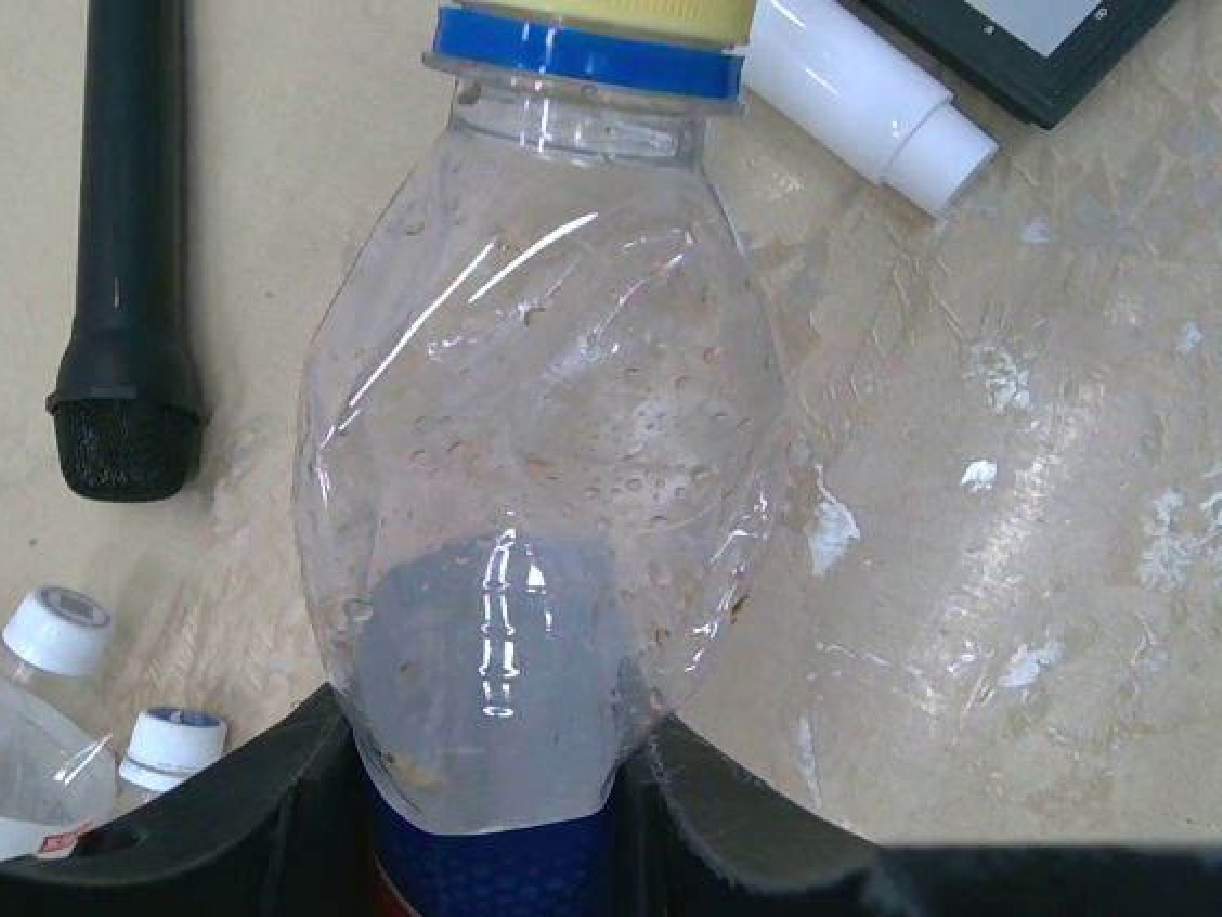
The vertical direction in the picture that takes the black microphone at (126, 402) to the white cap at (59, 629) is down.
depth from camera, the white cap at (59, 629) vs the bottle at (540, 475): farther
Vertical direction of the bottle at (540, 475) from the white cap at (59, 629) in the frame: up
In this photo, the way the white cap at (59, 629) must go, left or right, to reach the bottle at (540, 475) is right.
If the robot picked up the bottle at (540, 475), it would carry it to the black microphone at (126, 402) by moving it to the left in the frame.
